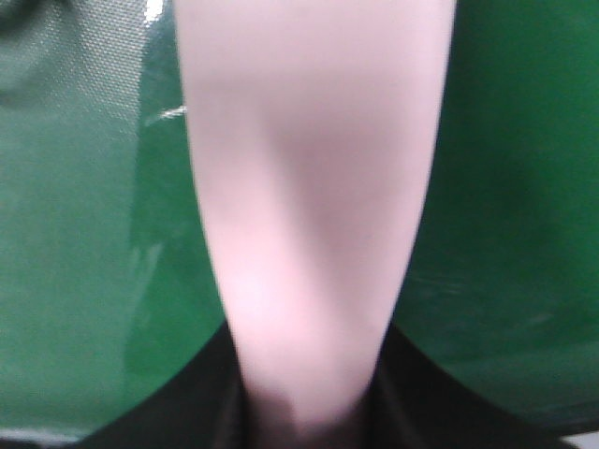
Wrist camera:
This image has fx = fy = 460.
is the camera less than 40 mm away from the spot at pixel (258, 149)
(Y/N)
N
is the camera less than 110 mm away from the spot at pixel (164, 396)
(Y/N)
Y
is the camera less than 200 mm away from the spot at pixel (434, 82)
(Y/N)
Y
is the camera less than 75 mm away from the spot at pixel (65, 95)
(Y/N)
N
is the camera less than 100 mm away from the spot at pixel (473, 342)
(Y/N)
N
